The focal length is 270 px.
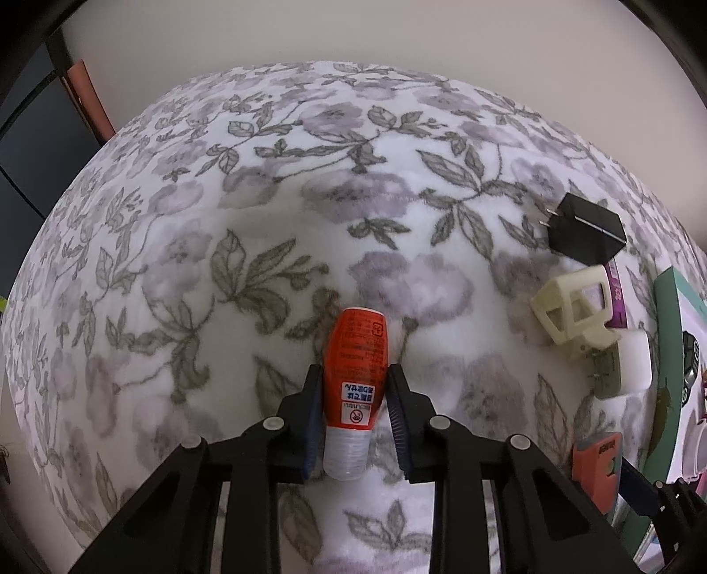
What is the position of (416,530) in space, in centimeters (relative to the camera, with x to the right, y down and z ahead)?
(3.1, 11.0, 9.5)

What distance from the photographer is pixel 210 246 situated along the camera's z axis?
0.16 metres

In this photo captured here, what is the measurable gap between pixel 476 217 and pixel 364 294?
94 millimetres

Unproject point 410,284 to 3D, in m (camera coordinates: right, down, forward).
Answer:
(0.031, -0.011, 0.145)

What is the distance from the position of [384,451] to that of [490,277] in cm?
11.2

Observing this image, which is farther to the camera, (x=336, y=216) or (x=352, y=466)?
(x=336, y=216)

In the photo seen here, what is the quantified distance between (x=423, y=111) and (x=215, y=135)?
0.22 meters

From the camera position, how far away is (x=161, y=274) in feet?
0.51

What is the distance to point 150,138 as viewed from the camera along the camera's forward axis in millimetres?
257

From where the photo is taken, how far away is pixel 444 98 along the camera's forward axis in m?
0.23

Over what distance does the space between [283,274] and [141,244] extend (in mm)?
140

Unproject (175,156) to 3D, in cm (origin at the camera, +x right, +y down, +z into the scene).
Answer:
(-19.6, -16.3, 22.0)

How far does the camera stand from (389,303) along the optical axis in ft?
0.46

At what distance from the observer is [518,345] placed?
0.420 ft

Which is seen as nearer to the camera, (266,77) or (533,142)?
(533,142)

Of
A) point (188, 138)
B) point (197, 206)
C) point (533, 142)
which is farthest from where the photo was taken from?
point (188, 138)

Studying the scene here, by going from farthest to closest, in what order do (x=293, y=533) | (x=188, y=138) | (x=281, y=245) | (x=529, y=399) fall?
1. (x=188, y=138)
2. (x=281, y=245)
3. (x=529, y=399)
4. (x=293, y=533)

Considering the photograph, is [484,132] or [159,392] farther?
[484,132]

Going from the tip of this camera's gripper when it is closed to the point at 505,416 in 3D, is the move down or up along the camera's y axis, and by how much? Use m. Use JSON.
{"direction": "down", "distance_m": 0.023}

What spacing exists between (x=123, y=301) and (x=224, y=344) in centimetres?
10.5

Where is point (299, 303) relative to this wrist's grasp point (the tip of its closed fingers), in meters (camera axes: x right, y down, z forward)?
(-0.028, -0.035, 0.013)

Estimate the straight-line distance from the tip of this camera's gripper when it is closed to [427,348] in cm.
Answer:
4.0

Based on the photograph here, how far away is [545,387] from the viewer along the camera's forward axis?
11.8 centimetres

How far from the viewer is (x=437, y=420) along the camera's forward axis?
0.08m

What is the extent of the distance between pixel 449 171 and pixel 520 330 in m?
0.13

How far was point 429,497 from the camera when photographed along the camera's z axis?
0.334ft

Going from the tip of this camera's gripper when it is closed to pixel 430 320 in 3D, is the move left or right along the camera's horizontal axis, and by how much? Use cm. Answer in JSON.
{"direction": "right", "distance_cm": 4.0}
